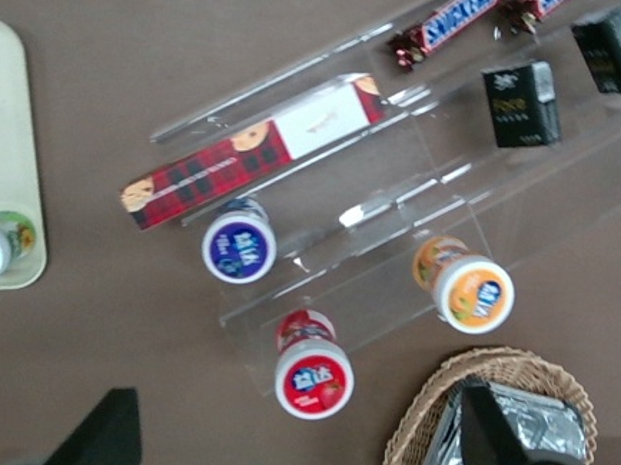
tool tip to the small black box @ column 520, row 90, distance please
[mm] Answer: 385 millimeters
